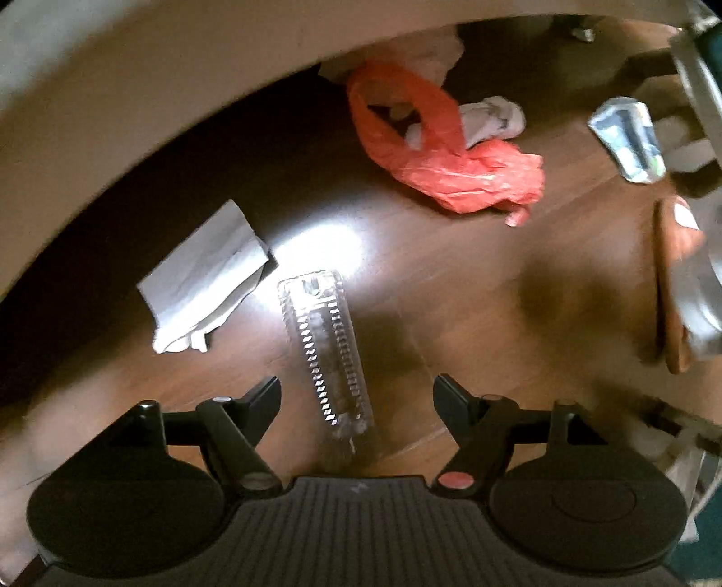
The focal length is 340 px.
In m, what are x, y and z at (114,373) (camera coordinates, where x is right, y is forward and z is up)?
(-0.258, 0.281, -0.077)

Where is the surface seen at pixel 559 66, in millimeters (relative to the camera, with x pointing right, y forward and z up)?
(259, 299, 302)

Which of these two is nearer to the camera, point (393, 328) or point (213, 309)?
point (213, 309)

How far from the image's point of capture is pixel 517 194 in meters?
0.255

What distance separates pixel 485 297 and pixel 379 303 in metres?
0.104

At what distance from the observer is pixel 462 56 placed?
286mm

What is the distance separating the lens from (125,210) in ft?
0.882

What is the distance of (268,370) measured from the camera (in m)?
0.295

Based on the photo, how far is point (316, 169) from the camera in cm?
28.4

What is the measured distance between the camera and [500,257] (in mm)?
308

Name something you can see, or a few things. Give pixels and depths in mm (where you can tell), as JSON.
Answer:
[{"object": "silver foil pouch", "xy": [627, 136], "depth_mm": 287}, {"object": "white rag", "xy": [492, 118], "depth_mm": 271}, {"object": "crumpled white paper", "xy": [208, 276], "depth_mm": 265}, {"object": "red plastic bag", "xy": [451, 154], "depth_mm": 270}, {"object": "clear plastic wrapper", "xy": [327, 348]}, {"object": "dark wooden floor", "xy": [451, 289], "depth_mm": 305}]

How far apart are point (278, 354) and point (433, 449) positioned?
184 mm

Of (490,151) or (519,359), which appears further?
(519,359)

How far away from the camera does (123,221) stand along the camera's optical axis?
27.0 centimetres

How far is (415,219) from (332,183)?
0.081 metres

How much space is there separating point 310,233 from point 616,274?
36.2 cm

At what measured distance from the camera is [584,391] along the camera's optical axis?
0.334 meters
